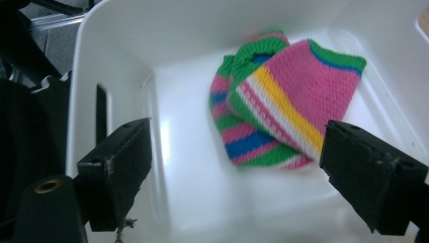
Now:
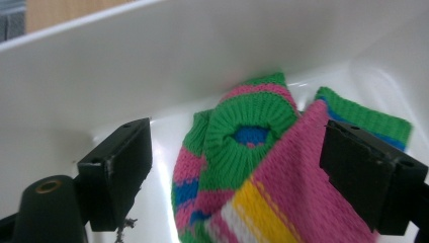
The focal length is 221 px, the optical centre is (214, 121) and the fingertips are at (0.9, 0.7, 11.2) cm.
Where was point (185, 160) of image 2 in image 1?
[218, 81]
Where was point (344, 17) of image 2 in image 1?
out of view
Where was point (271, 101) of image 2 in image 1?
[274, 40]
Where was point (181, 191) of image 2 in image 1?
[216, 97]
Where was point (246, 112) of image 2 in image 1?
[258, 47]
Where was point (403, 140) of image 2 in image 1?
[360, 67]
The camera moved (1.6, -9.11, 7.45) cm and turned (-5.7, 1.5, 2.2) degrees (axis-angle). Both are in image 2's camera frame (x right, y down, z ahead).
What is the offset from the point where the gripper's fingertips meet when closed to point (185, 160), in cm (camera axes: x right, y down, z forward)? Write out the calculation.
In image 1: (218, 81)
Lens distortion: small
Corrected for the turn = (218, 81) rotated by (5.7, -1.5, -2.2) degrees = (210, 58)
Disparity in y = 58 - 160 = -102 px
Pixels from centre = 58 - 121 = -63 px
Depth = (focal length × move down - pixels from centre × move ahead) / disparity = (221 × (-9.11) - (-63) × 7.45) / (-102) = (-2013.31 - (-469.35)) / (-102) = -1543.96 / (-102) = 15.1 cm
Right of the camera = (x - centre x) × depth / focal length = (185 - 214) × 15.1 / 221 = -2.0 cm
Down from the camera = (y - centre y) × depth / focal length = (160 - 121) × 15.1 / 221 = 2.7 cm
Offset = (right, down, depth) - fingertips = (-2.0, 2.7, 15.1) - (0.9, 0.7, 11.2) = (-2.9, 2.0, 3.9) cm
If I closed now, would that point be between the fingertips? no
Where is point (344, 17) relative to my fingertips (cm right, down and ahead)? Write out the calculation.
In image 1: out of view, so can't triangulate
Estimated depth ≈ 12.7 cm
Right of the camera = (x - centre x) × depth / focal length = (344 - 214) × 12.7 / 221 = 7.5 cm
Down from the camera = (y - centre y) × depth / focal length = (17 - 121) × 12.7 / 221 = -6.0 cm
Offset = (right, down, depth) - fingertips = (7.5, -6.0, 12.7) - (0.9, 0.7, 11.2) = (6.6, -6.7, 1.5) cm
If I closed now, would that point be between the fingertips? no
